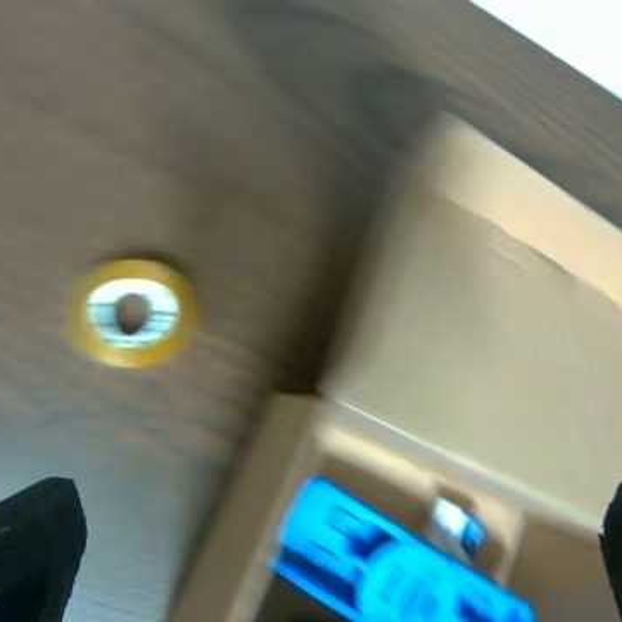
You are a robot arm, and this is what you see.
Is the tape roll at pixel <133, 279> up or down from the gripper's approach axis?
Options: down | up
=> down
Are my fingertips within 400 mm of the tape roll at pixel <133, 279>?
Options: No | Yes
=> Yes
